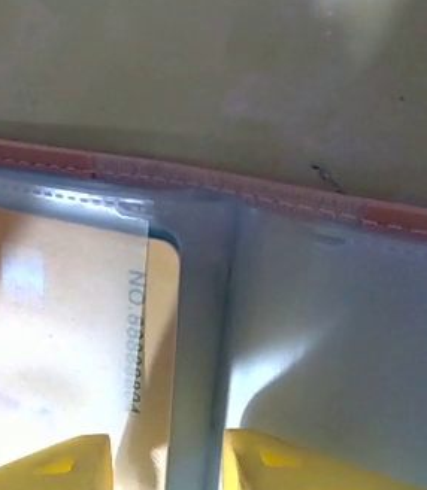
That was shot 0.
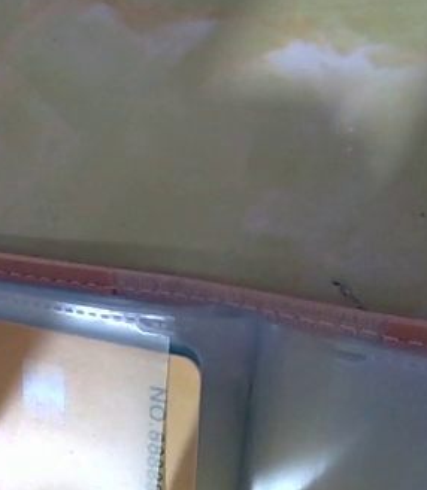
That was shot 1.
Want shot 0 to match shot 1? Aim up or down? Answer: up
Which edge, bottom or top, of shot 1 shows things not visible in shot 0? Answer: top
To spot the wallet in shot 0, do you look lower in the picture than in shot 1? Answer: no
